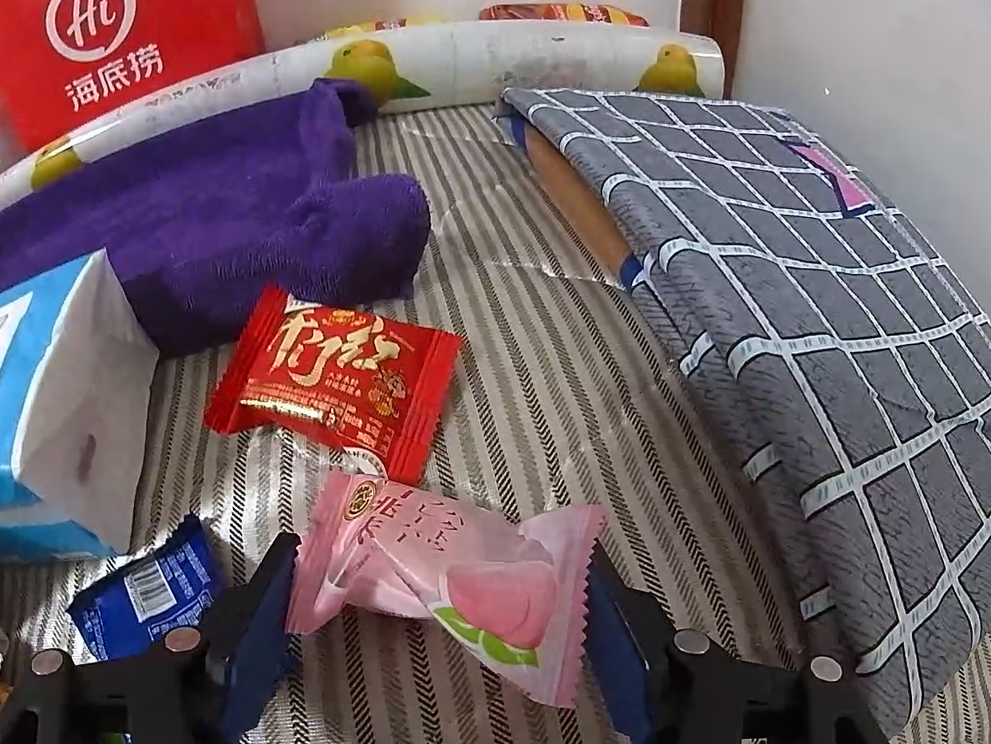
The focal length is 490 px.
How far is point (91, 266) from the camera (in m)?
0.126
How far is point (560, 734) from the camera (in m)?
0.097
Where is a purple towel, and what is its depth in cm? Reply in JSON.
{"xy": [230, 203], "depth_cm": 24.4}
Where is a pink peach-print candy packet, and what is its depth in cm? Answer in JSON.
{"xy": [385, 545], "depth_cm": 10.6}
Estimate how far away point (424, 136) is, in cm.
28.9
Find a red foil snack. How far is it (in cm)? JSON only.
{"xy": [349, 380], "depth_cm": 13.9}
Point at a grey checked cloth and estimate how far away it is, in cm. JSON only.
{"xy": [815, 397], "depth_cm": 10.5}
